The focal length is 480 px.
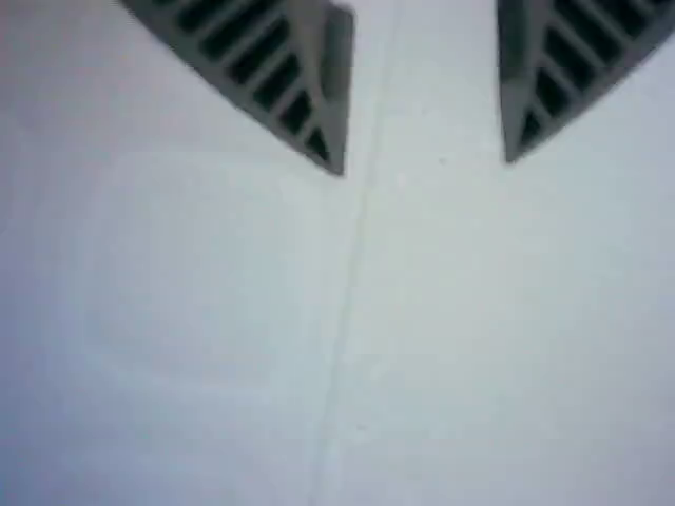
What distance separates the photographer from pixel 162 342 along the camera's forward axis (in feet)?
0.795

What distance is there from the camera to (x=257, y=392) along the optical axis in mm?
243

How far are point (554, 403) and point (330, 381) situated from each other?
112 millimetres

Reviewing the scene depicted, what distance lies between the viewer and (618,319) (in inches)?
9.31

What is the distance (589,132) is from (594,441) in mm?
153

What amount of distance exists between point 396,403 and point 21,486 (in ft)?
0.656

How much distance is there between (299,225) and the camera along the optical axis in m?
0.237

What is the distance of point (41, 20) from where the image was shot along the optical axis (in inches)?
9.13

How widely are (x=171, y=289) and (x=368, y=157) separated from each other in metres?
0.118

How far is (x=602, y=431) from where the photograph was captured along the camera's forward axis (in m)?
0.241

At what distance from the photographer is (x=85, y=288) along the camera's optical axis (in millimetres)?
241

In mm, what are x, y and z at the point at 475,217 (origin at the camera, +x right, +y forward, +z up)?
(73, 234, 14)

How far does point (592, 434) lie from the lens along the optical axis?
0.791 ft

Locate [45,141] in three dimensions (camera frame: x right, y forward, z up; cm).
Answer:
(-13.7, 23.6, 5.2)

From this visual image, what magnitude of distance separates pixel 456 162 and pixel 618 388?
0.138 metres

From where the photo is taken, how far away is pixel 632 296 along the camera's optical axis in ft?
0.773

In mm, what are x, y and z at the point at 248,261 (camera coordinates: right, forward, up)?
(-39, 238, -7)

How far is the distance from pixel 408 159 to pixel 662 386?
0.170m
